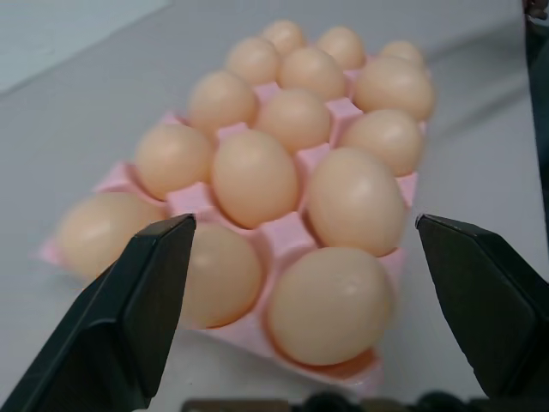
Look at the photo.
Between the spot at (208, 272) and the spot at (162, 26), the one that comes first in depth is the spot at (208, 272).
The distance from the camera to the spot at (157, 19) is 36.2 cm.
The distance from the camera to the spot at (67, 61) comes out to 29.2 cm.
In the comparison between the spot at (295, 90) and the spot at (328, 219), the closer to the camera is the spot at (328, 219).
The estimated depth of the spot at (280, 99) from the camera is 16.8 cm.
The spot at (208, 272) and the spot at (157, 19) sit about 35.4 cm from each other.
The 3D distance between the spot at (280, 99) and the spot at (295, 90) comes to 1.3 cm.
